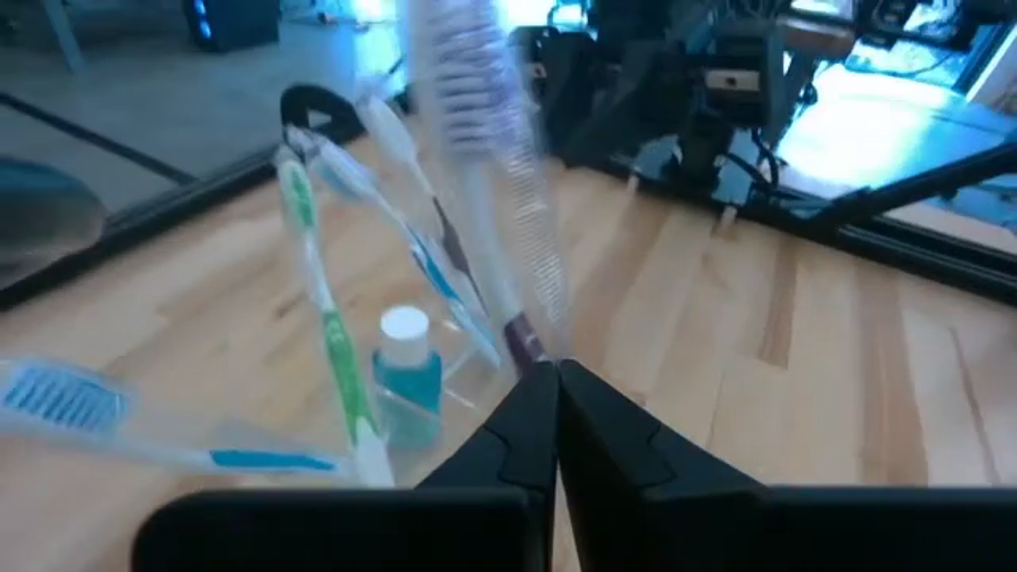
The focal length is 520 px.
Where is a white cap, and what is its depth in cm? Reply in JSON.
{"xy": [404, 318], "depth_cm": 24.3}
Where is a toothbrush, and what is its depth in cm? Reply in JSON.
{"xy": [65, 407], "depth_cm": 12.8}
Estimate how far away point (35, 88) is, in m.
2.457
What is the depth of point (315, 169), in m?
0.239
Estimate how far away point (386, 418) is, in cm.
26.7
